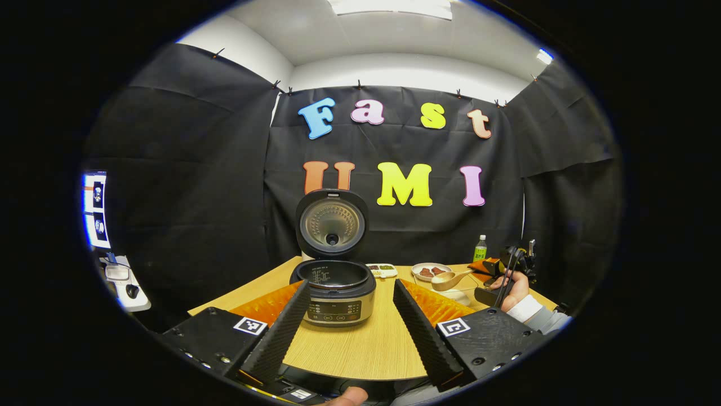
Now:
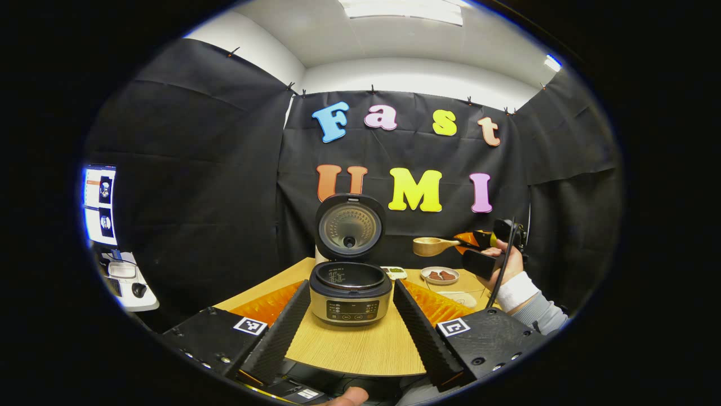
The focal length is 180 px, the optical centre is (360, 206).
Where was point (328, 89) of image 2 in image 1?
[314, 86]
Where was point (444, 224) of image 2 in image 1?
[436, 218]
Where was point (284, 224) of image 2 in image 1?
[273, 223]
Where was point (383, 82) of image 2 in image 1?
[370, 77]
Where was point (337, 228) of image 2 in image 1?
[318, 225]
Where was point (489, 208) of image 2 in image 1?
[481, 202]
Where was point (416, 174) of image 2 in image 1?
[405, 168]
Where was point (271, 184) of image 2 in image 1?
[258, 183]
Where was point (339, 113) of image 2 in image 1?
[325, 109]
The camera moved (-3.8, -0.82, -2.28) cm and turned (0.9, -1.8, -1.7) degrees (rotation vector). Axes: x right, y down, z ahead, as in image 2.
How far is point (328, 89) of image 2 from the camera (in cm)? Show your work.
Match in image 1: (314, 86)
Lens distortion: too large to triangulate
Estimated depth ≈ 111.8 cm
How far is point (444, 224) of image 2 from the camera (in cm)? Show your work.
Match in image 1: (436, 218)
Lens distortion: small
With the camera's turn undone = (436, 218) rotated by (-0.9, 1.8, 1.7) degrees = (442, 223)
Shift in x = 442 - 444 = -2 px, too small to triangulate
Estimated depth ≈ 103.9 cm
